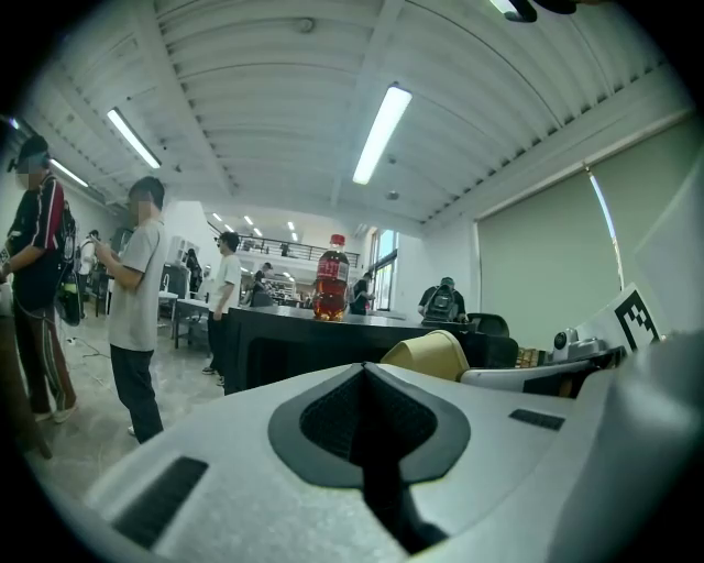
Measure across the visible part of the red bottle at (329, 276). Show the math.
Real span ≈ 5.3 cm
Edges: (317, 276), (347, 278)
Apparent span = √((347 - 317)² + (278 - 276)²) = 30 px
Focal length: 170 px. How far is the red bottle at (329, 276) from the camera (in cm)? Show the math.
Distance = focal length · real span / apparent span = 170 · 5.3 / 30 = 30.0 cm
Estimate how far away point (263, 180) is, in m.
2.230
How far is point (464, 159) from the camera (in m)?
1.526
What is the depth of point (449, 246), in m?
2.518
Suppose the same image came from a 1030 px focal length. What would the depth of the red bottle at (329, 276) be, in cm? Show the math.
Distance = focal length · real span / apparent span = 1030 · 5.3 / 30 = 182.0 cm
